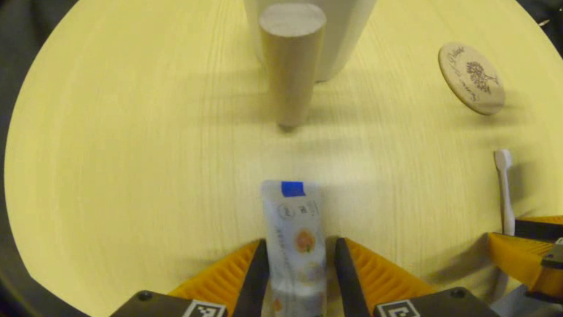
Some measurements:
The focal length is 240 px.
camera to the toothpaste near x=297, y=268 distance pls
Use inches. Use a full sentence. From the viewpoint of this photo, the toothpaste near x=297, y=268 is 4.7 inches away.
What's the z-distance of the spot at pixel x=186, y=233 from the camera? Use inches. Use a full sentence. The spot at pixel x=186, y=233 has a depth from the camera of 6.1 inches.
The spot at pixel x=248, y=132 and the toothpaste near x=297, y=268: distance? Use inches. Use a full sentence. Taking depth into account, the spot at pixel x=248, y=132 and the toothpaste near x=297, y=268 are 4.3 inches apart.
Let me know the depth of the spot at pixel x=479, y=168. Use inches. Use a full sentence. The camera is separated from the spot at pixel x=479, y=168 by 6.1 inches.
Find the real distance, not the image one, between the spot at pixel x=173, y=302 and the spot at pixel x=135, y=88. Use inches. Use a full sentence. The spot at pixel x=173, y=302 and the spot at pixel x=135, y=88 are 8.0 inches apart.
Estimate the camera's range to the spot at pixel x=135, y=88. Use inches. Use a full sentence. By my estimate, the spot at pixel x=135, y=88 is 7.1 inches from the camera.
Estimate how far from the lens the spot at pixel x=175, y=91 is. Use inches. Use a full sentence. The estimated depth of the spot at pixel x=175, y=91 from the camera is 6.9 inches.
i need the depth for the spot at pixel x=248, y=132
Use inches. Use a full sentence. From the lens, the spot at pixel x=248, y=132 is about 6.6 inches away.
